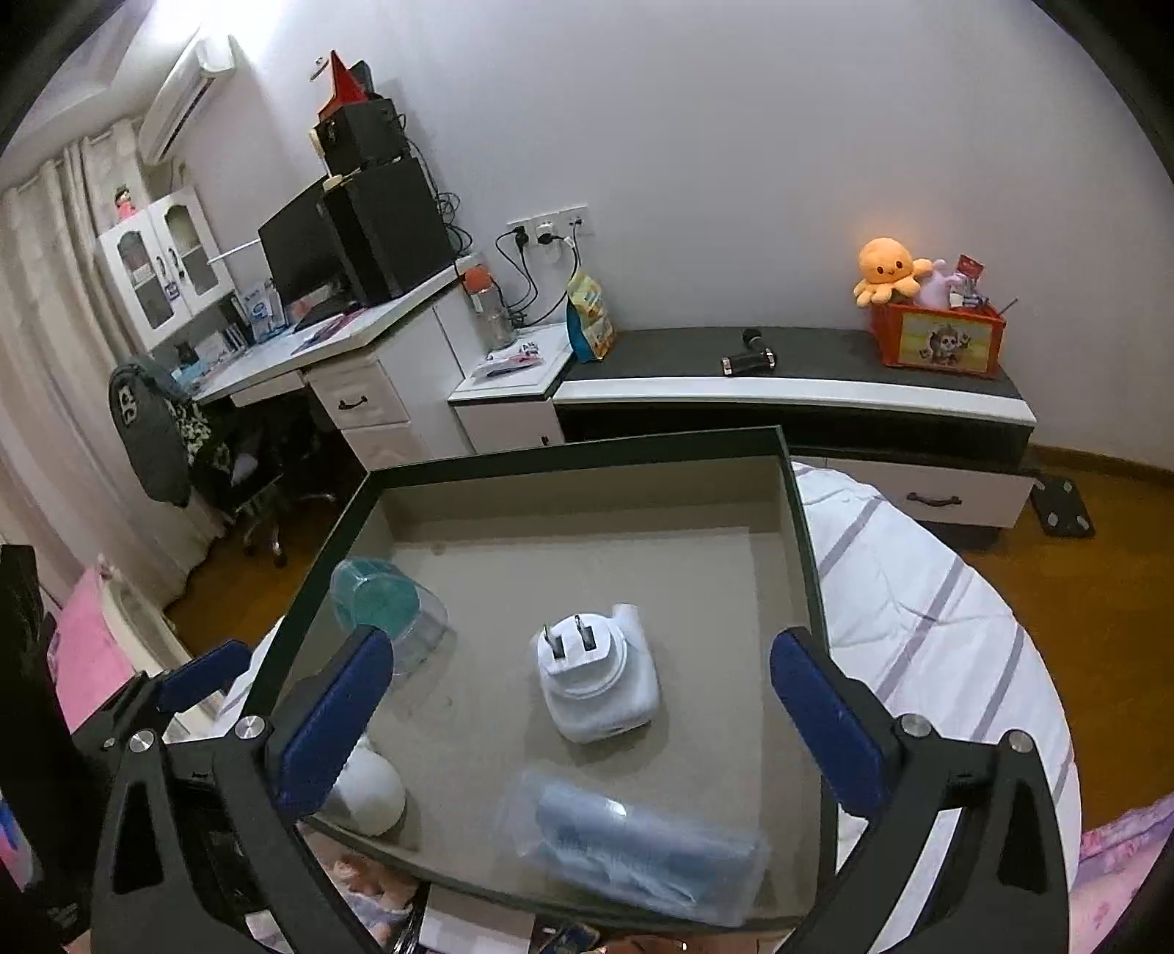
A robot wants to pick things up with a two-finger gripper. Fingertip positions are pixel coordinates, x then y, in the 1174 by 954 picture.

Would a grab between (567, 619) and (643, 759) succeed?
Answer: Yes

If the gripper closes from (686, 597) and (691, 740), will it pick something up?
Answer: No

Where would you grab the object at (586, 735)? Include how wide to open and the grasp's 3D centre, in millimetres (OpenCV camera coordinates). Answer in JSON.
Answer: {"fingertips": [[524, 713], [672, 634]], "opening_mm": 74, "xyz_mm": [9, 74, 186]}

